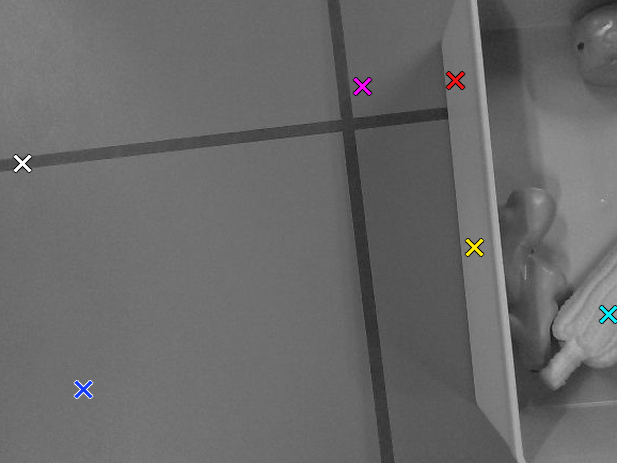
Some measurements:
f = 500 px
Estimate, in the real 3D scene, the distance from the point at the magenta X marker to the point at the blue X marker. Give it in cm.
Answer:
33.2 cm
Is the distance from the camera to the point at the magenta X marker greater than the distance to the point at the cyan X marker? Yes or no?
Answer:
yes
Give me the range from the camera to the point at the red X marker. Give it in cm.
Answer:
36.8 cm
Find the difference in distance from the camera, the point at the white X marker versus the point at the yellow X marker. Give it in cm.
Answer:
6.0 cm
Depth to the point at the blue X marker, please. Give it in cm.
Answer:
39.1 cm
